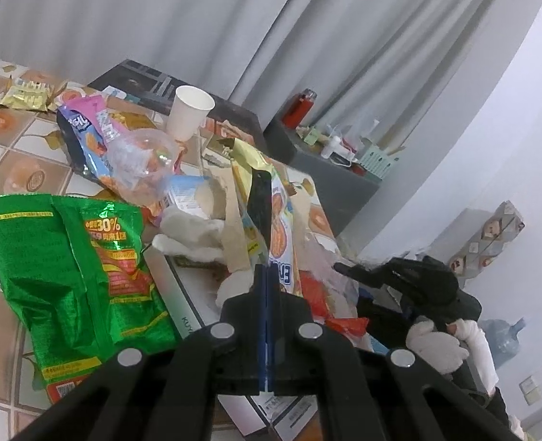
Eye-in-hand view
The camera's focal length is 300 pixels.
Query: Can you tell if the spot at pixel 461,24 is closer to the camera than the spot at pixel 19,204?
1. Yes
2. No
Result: 2
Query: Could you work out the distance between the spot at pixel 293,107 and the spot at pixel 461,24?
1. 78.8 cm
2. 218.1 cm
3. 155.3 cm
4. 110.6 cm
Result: 4
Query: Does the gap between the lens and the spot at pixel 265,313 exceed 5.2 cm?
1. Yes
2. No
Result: 1
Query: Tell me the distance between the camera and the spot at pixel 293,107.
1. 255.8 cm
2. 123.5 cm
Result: 2
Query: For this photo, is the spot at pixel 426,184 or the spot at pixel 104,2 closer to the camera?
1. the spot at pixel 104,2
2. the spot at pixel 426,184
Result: 1
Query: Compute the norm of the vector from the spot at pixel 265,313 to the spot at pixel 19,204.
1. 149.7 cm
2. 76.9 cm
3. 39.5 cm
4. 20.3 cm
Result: 4
